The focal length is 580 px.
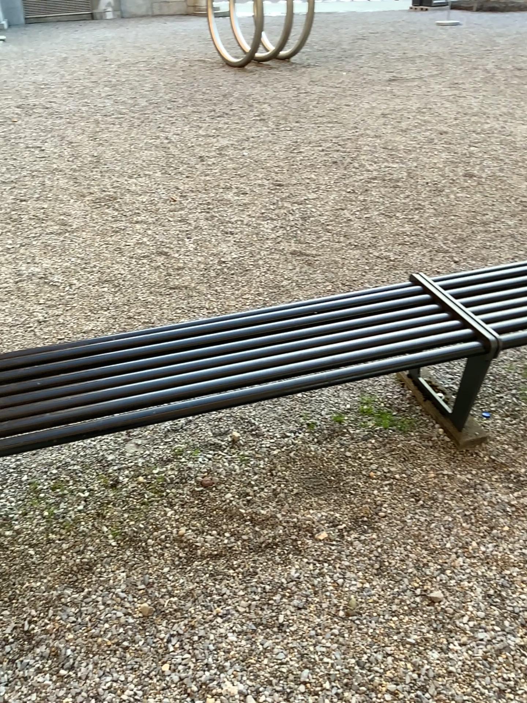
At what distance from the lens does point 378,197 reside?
4.49 m

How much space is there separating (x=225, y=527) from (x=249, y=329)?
675 millimetres

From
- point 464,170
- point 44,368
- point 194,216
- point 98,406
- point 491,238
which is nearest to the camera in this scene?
point 98,406

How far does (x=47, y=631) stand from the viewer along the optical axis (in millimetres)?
1616

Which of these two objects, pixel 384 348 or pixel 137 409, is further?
pixel 384 348

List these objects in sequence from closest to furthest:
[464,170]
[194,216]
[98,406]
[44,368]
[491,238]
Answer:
[98,406]
[44,368]
[491,238]
[194,216]
[464,170]

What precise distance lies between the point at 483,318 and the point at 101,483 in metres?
1.48

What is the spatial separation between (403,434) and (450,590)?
70 centimetres

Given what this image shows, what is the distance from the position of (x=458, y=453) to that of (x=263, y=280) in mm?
1639

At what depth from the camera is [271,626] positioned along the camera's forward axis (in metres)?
1.60

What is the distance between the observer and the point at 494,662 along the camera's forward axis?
4.93 feet

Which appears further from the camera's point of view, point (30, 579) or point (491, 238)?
point (491, 238)

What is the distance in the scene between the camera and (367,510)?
6.37 feet

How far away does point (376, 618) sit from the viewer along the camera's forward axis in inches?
63.5

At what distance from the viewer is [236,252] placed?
12.3ft

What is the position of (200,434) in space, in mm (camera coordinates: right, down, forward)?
(-243, 353, 2277)

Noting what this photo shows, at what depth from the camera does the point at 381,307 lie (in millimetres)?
2178

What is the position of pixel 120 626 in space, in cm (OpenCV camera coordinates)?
(-39, 79, 162)

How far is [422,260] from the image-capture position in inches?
141

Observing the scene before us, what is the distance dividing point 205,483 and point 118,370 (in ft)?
1.74

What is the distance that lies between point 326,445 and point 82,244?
2470mm

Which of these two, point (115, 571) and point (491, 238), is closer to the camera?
point (115, 571)

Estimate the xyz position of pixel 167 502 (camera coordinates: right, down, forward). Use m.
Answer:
(-0.33, 0.55, 2.00)
